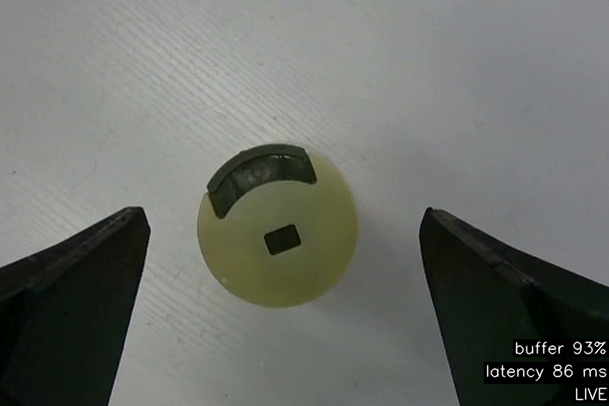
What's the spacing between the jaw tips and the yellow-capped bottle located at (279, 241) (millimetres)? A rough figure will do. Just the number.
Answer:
11
